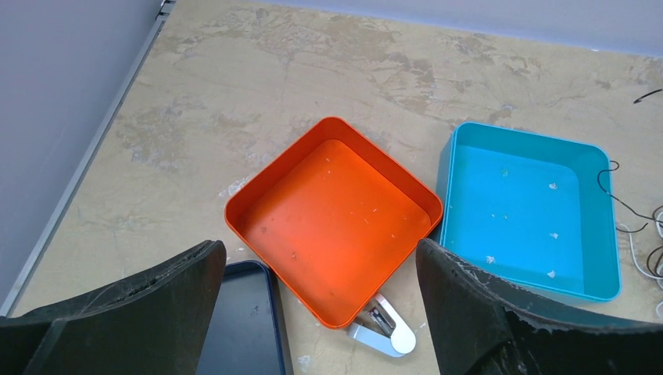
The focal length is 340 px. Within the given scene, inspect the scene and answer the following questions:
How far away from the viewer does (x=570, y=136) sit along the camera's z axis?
1.540 ft

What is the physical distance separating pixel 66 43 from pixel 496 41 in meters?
0.625

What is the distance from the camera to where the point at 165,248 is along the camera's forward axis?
408 millimetres

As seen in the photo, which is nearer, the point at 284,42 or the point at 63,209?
the point at 63,209

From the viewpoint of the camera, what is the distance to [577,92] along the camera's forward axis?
0.498 m

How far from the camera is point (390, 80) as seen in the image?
0.505 meters

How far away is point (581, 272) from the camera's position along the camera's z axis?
395mm

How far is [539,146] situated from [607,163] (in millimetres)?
73

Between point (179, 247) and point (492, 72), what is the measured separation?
0.510 metres

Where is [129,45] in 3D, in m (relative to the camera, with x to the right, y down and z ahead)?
(-0.340, -0.238, 0.545)

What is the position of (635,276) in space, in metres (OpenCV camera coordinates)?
(0.356, 0.102, 0.397)

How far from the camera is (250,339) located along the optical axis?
36.9 cm

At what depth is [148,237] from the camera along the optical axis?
0.414 metres

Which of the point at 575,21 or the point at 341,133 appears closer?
the point at 341,133

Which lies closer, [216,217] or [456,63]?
[216,217]

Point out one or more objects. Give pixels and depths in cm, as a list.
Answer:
- orange tray (336, 219): 42.2 cm
- small silver clip (386, 330): 35.4 cm

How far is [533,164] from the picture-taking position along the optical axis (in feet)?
1.476

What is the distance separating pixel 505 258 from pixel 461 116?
20.6 centimetres
